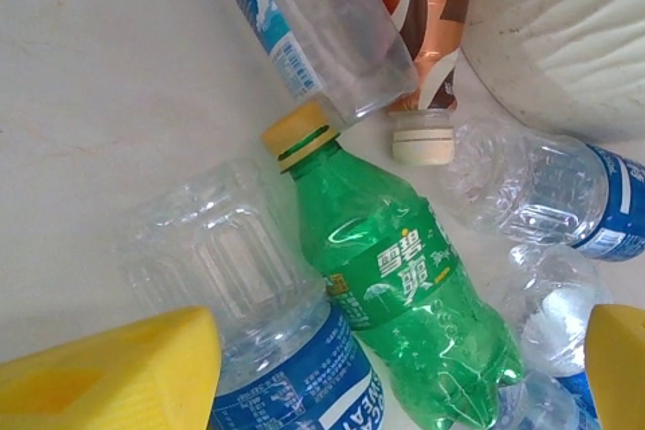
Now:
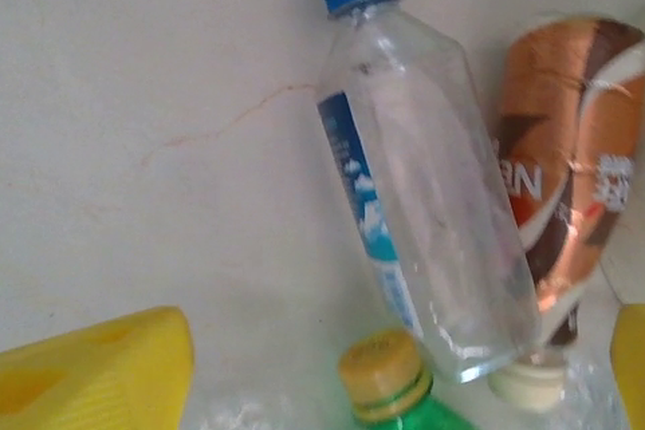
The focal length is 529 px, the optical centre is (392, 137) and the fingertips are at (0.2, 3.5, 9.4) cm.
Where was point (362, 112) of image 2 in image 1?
out of view
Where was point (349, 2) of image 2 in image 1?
out of view
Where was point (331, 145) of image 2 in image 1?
out of view
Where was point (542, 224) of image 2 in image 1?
[406, 6]
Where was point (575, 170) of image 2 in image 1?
out of view
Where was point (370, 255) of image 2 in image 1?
[268, 46]
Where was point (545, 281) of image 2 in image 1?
[419, 55]
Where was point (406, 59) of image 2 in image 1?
out of view
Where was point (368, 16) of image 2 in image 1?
out of view
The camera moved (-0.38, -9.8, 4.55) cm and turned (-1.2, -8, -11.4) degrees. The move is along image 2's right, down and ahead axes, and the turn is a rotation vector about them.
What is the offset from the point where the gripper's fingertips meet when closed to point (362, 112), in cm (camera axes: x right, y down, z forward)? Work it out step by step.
In image 1: out of view, so can't triangulate
Estimated depth: about 18.1 cm
Right of the camera = (x - centre x) * depth / focal length = (362 - 392) * 18.1 / 529 = -1.0 cm
Down from the camera = (y - centre y) * depth / focal length = (112 - 137) * 18.1 / 529 = -0.9 cm
Offset = (right, down, depth) - fingertips = (-1.0, -0.9, 18.1) - (0.2, 3.5, 9.4) = (-1.2, -4.4, 8.7) cm
Would closing now pinch that exact spot? no
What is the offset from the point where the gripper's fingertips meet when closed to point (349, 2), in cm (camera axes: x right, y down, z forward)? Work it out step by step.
In image 1: out of view, so can't triangulate
Estimated depth: about 19.2 cm
Right of the camera = (x - centre x) * depth / focal length = (349 - 392) * 19.2 / 529 = -1.6 cm
Down from the camera = (y - centre y) * depth / focal length = (2 - 137) * 19.2 / 529 = -4.9 cm
Offset = (right, down, depth) - fingertips = (-1.6, -4.9, 19.2) - (0.2, 3.5, 9.4) = (-1.8, -8.4, 9.8) cm
Would closing now pinch that exact spot? no
